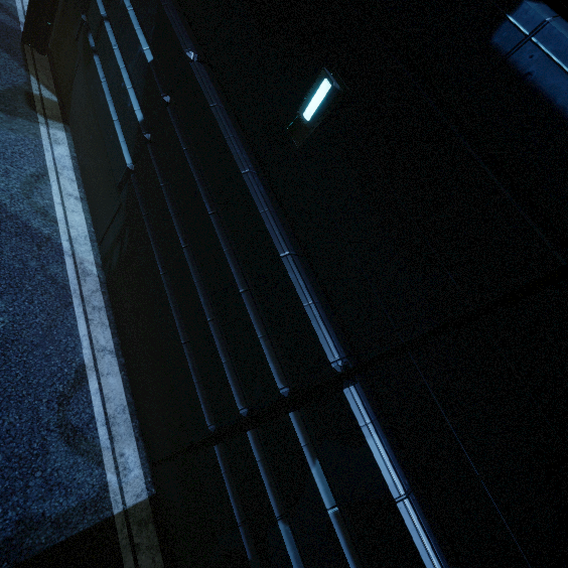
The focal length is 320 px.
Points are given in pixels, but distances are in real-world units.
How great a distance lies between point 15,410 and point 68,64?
11.2 meters

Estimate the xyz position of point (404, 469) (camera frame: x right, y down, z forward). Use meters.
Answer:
(1.30, 2.01, 3.51)

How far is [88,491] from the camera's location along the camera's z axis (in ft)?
20.5

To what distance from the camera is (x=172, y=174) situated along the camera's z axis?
240 inches

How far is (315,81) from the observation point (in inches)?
157

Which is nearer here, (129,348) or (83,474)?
(83,474)

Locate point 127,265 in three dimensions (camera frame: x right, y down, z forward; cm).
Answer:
(-387, -46, 788)

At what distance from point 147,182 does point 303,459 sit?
5990 millimetres

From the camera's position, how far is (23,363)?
261 inches

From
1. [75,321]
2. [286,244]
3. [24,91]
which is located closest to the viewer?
[286,244]

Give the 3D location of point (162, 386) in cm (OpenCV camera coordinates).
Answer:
(-257, 216, 676)

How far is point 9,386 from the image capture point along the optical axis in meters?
6.28

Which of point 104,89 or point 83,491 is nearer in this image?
point 83,491

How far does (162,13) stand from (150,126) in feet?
6.90

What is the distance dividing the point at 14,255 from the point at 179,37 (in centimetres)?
620

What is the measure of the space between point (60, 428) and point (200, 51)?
7.95 meters

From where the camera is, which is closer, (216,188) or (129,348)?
(216,188)

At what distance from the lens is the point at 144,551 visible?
6338 millimetres

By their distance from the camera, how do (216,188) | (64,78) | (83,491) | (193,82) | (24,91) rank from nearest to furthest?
(216,188) → (193,82) → (83,491) → (24,91) → (64,78)

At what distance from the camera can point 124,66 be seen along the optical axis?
7.65 m

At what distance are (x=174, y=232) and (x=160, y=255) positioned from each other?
2.57 ft

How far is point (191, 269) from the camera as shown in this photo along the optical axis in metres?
5.71

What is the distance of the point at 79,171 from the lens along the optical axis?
1019 cm
